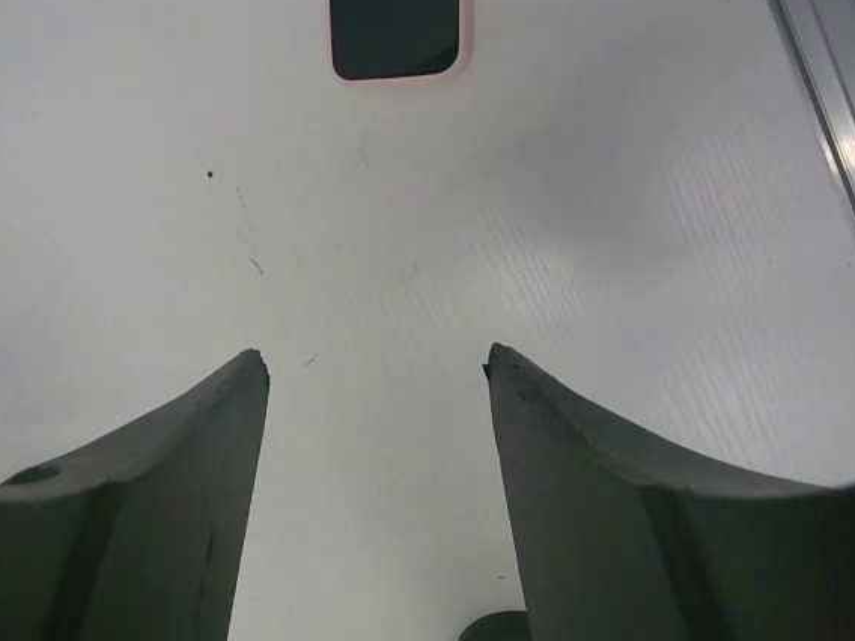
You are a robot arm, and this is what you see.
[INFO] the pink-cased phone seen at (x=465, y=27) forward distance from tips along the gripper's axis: 19.4 cm
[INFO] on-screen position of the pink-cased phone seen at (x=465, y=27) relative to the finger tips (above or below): Above
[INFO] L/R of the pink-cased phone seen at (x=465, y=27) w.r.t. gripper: Right
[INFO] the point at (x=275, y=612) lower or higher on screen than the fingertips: Lower
